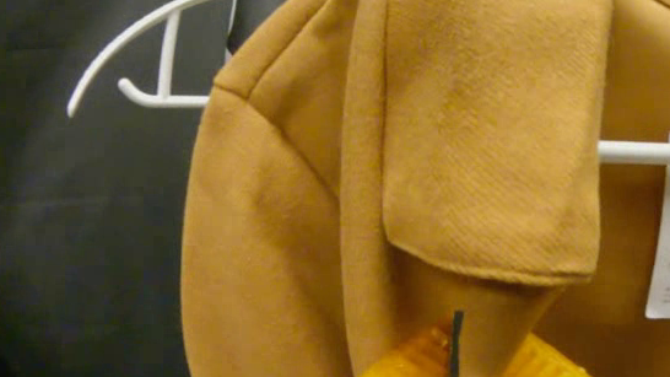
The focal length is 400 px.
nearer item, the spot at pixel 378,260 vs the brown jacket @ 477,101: the brown jacket @ 477,101
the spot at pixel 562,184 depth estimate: 6 cm
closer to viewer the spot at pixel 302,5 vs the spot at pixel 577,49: the spot at pixel 577,49
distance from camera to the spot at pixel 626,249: 11 cm
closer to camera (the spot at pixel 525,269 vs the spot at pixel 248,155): the spot at pixel 525,269
